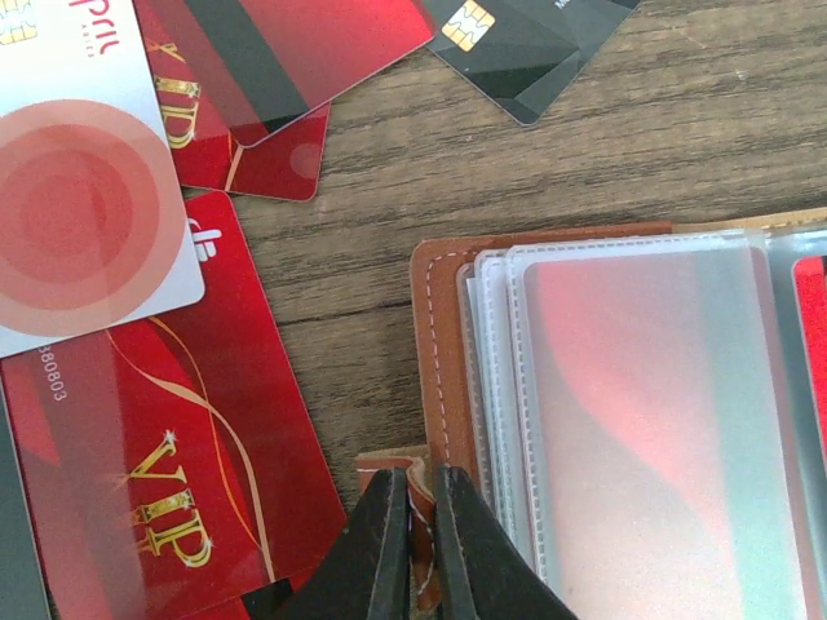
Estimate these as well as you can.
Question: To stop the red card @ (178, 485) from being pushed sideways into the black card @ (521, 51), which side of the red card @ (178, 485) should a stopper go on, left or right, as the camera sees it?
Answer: Right.

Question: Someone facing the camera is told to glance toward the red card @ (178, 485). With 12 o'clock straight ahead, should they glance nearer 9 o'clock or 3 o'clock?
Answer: 3 o'clock.

